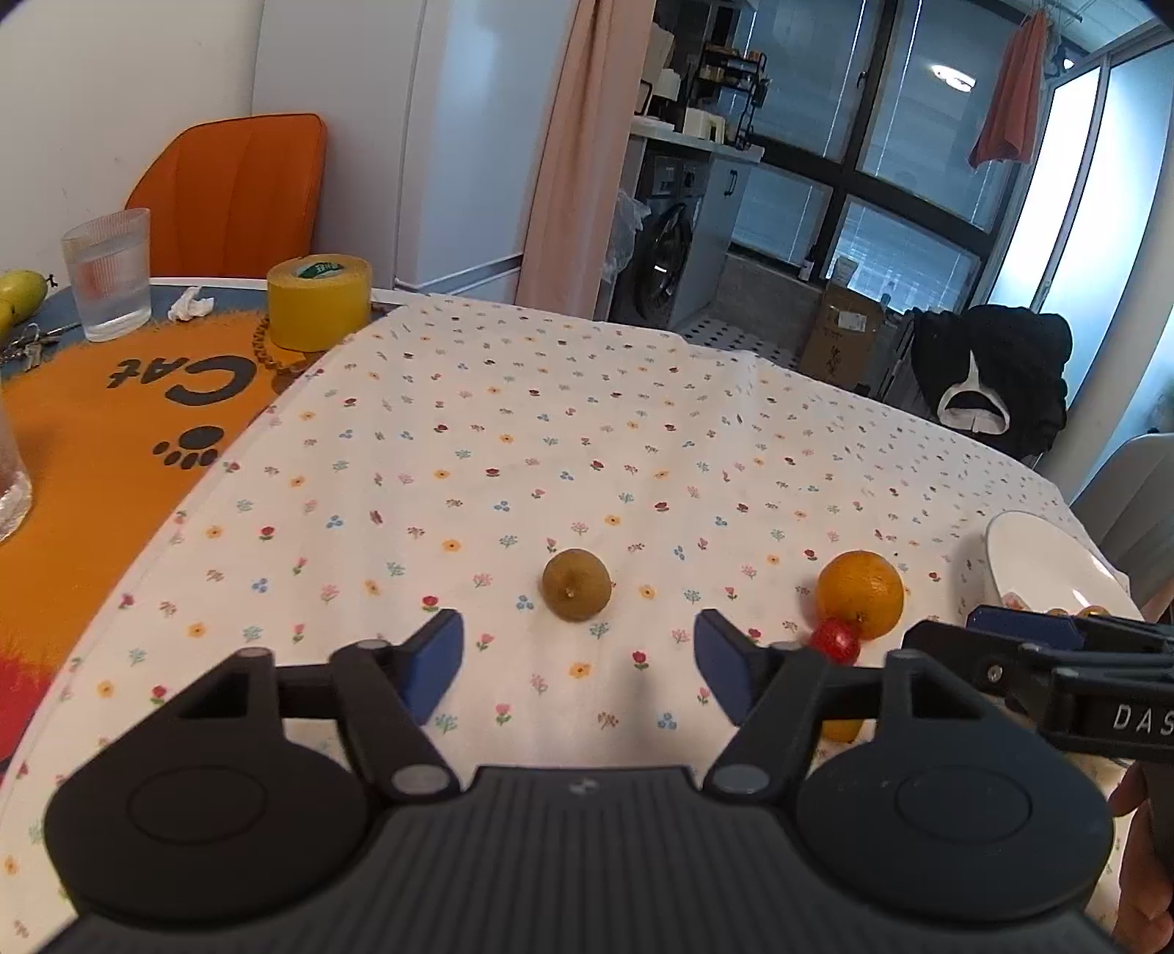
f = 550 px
The span of the small brownish-yellow fruit seen at (577, 584) from edge to edge is 27 mm.
The camera sees the small brownish-yellow fruit seen at (577, 584) at a depth of 206 mm.
From the lens, the small red fruit seen at (837, 641) is about 205 mm away.
Between the orange fruit seen at (862, 591) and the yellow tape roll, the one lying at greater depth is the yellow tape roll.
